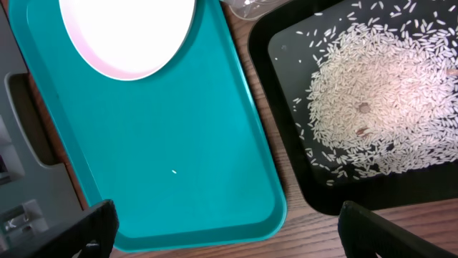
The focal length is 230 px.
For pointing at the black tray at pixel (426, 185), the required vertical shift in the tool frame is down.
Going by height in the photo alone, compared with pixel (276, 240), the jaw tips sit higher.
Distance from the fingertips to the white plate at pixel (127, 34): 0.266m.
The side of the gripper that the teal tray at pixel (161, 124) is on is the left.
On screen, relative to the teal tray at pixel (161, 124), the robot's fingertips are lower.
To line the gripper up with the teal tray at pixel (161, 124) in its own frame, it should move 0.085m left and 0.048m down.
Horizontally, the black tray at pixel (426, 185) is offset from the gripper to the right.
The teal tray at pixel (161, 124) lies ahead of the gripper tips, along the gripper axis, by 0.200m.
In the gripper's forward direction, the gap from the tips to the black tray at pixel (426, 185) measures 0.089m.
